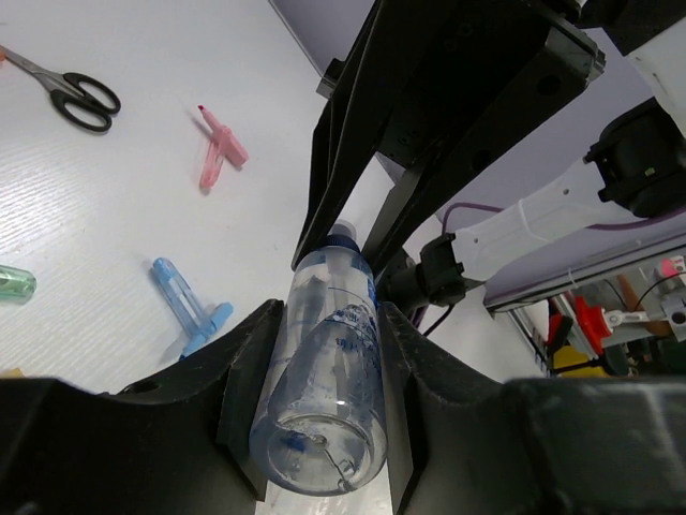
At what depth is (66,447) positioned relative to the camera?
0.039 metres

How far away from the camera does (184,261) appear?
41.1 centimetres

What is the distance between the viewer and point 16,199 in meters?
0.319

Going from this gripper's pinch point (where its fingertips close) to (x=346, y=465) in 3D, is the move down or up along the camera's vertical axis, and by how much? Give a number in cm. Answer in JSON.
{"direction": "down", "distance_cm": 3.0}

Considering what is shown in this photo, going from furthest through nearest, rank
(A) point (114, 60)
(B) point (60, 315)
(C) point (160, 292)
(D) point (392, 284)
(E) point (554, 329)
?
(E) point (554, 329), (D) point (392, 284), (A) point (114, 60), (C) point (160, 292), (B) point (60, 315)

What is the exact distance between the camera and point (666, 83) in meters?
0.269

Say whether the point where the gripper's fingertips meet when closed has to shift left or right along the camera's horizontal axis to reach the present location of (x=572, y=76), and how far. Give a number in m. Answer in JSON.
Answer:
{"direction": "right", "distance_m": 0.076}

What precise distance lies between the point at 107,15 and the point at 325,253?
46.2cm

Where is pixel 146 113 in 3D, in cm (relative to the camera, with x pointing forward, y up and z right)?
(43.9, 15.8, -21.1)

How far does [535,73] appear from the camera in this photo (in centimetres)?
13.1

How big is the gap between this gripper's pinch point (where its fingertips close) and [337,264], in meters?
0.016

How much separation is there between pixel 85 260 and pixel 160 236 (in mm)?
73

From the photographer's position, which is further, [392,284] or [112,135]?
[392,284]

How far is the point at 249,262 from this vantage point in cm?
47.2

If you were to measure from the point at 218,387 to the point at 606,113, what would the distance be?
2.536 ft

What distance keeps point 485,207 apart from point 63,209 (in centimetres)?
71.2

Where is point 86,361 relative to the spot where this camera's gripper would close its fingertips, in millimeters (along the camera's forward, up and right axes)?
(166, -58, -191)

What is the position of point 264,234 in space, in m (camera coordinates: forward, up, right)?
(0.506, 0.035, -0.099)

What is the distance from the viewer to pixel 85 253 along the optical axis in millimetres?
343

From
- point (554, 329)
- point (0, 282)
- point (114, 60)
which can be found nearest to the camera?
point (0, 282)

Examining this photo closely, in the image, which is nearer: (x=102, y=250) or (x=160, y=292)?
(x=102, y=250)

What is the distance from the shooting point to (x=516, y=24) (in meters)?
0.129

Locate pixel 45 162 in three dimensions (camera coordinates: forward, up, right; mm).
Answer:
(345, 84, -250)

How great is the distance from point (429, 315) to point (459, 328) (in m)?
0.093

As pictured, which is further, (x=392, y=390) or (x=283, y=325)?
(x=283, y=325)

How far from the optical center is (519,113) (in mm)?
142

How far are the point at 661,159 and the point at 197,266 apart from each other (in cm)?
44.8
